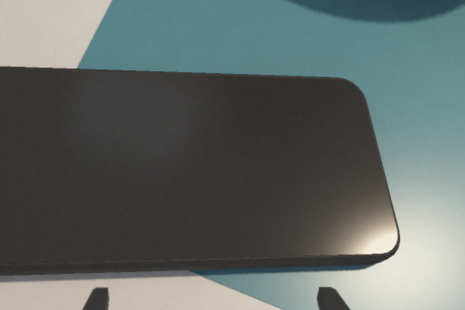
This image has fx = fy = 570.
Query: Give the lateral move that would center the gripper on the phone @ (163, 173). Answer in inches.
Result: 0.4 inches left to line up with the phone @ (163, 173).
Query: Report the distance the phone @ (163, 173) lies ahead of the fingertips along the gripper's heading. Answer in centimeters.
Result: 5.8 centimeters along the approach axis.
